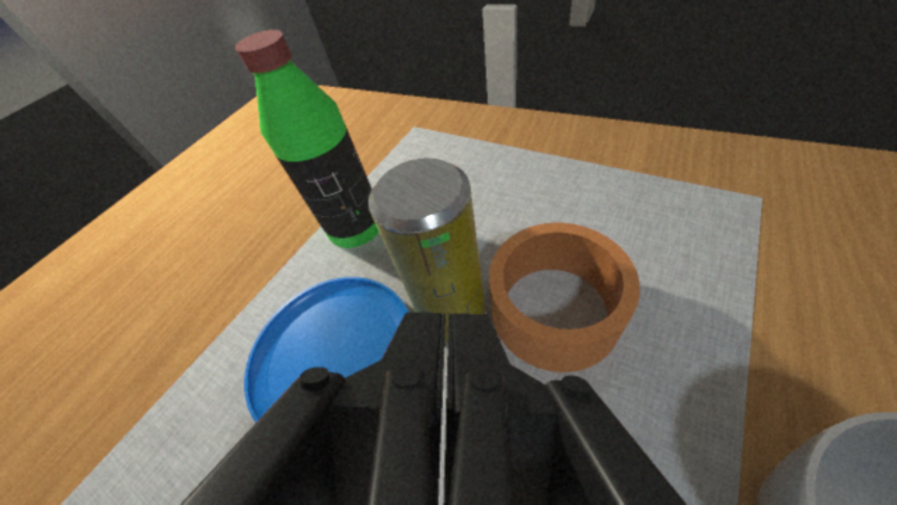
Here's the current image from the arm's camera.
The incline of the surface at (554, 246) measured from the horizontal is 90°.
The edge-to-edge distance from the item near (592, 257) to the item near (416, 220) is 5 millimeters.
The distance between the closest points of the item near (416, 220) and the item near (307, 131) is 89 millimeters.
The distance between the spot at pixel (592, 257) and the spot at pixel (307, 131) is 222 millimeters.
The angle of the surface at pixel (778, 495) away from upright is 10°.
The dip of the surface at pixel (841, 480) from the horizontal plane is 0°.
